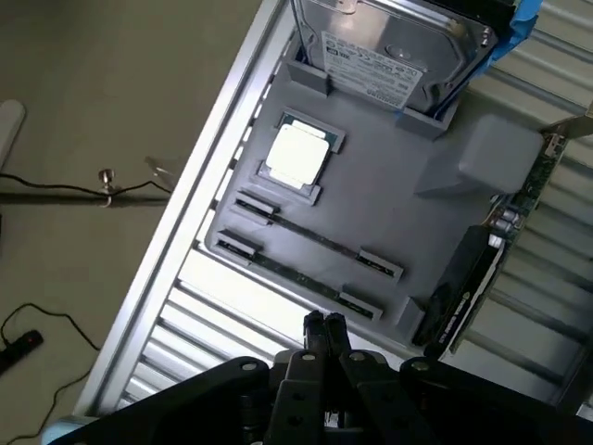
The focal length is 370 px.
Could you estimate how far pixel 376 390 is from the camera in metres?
0.088

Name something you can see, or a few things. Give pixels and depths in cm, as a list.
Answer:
- ram (296, 275): 29.9 cm
- grey holder (409, 222): 29.3 cm
- hard drive (389, 46): 18.8 cm
- processor (296, 155): 29.0 cm

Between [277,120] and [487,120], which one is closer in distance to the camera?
[487,120]

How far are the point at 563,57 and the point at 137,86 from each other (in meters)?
1.210

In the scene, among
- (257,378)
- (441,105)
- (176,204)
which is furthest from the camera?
(176,204)

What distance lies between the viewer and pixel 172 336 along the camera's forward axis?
0.331m

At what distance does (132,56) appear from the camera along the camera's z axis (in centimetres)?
119.3

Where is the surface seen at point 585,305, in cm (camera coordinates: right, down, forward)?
(23.2, 6.3, 29.0)

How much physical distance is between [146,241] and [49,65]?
69.6 centimetres

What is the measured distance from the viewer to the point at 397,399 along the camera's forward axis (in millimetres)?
84

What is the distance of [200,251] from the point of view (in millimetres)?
328

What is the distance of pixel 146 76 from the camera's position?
1.186m

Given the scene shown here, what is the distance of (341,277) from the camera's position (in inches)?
11.84

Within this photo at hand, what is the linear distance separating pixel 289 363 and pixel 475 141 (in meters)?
0.123

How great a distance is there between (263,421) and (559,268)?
293 mm

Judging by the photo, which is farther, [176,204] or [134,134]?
[134,134]

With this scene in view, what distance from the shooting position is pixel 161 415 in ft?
0.261

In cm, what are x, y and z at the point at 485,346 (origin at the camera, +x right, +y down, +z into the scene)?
(15.8, 10.0, 30.1)
